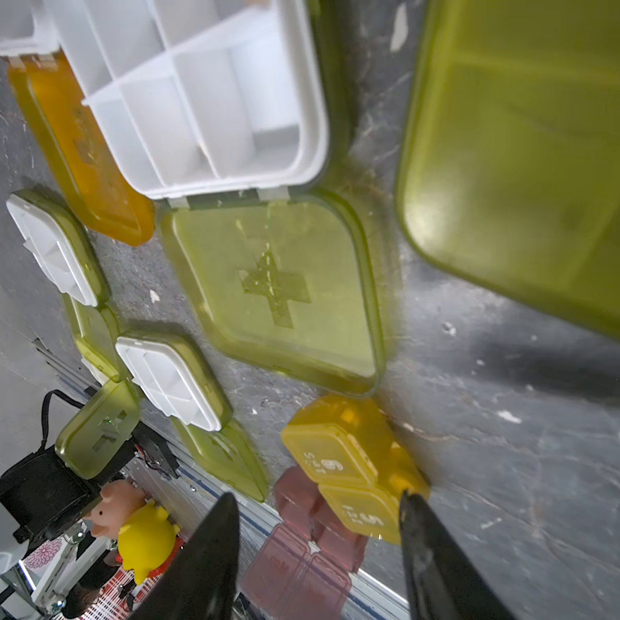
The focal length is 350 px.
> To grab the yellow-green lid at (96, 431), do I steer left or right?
left
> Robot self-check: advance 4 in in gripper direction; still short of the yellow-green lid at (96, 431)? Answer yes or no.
yes
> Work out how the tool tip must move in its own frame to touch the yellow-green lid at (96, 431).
left by 7.8 in, down by 5.2 in, forward by 6.3 in
